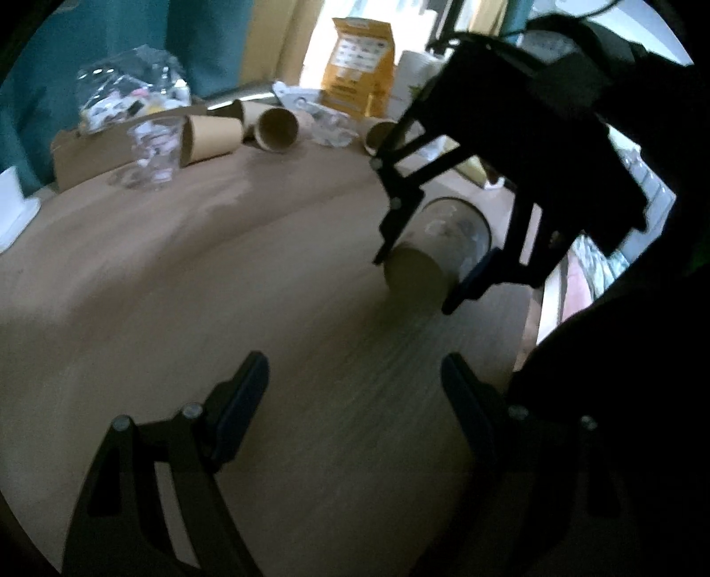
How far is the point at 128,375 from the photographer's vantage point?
0.371 ft

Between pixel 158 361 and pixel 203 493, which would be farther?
pixel 158 361

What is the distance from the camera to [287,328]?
0.169m

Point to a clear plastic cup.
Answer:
(153, 156)

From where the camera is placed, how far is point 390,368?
6.65 inches

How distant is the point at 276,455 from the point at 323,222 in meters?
0.207

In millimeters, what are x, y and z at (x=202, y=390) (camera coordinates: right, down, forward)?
(-82, 55, 126)

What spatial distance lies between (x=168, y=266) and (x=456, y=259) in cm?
20.7

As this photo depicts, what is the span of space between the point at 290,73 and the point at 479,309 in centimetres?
57.0

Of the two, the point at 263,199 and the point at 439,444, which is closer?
the point at 439,444

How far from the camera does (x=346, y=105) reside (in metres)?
0.482

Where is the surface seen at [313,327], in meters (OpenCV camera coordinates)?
(-0.025, 0.025, 0.175)

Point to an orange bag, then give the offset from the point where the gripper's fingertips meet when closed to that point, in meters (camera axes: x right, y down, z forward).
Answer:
[360,62], offset (0.016, -0.495, 0.280)

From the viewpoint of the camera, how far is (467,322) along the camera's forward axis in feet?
0.704

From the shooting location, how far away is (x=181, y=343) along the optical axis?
14.0cm

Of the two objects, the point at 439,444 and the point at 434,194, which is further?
the point at 434,194

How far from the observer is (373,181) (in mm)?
355

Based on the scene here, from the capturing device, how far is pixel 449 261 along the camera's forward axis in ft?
0.534

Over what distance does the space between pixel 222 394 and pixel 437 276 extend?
0.448 ft

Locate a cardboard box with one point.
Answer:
(84, 156)
